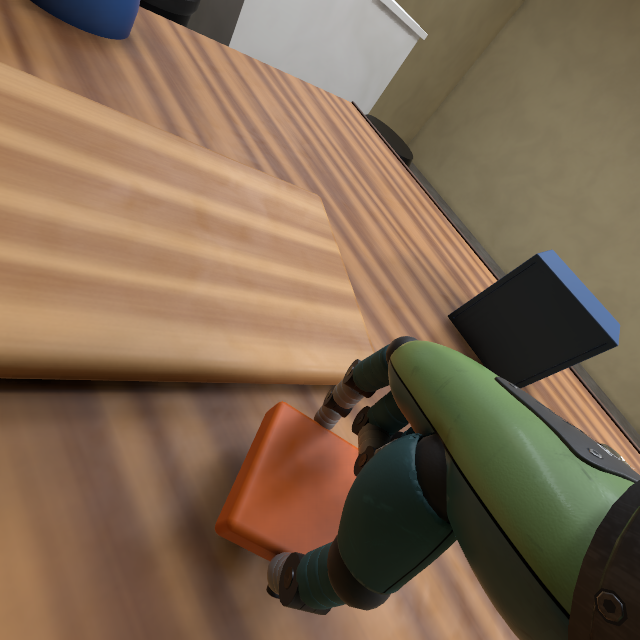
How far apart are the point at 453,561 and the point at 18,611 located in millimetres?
271

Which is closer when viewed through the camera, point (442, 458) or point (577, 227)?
point (442, 458)

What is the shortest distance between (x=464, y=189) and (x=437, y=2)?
6.113 ft

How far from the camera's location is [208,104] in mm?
450

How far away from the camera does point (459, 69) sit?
3797 millimetres

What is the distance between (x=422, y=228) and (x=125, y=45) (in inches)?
20.57

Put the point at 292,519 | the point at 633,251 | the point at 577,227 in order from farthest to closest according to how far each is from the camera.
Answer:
1. the point at 577,227
2. the point at 633,251
3. the point at 292,519

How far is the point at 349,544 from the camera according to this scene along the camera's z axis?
9.9 cm

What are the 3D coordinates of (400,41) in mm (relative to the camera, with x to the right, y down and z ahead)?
(435, -1506, 1813)

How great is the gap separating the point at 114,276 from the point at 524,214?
4.50 meters

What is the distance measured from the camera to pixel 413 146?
14.706ft

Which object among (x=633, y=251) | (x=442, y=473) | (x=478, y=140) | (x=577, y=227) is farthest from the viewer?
(x=478, y=140)

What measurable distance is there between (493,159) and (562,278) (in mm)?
4300

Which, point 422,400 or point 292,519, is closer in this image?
point 422,400

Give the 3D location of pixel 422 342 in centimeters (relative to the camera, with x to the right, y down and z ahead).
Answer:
(4.0, 0.9, 13.1)

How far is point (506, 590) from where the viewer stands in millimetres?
63

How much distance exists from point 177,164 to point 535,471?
13.39 inches

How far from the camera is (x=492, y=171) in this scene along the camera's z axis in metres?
3.93

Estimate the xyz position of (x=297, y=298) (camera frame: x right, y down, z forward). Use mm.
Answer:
(-20, -19, 295)

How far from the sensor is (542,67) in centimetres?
344.8

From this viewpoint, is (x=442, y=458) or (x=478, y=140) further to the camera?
(x=478, y=140)

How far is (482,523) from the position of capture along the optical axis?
0.229 ft

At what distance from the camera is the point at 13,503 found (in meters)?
0.15
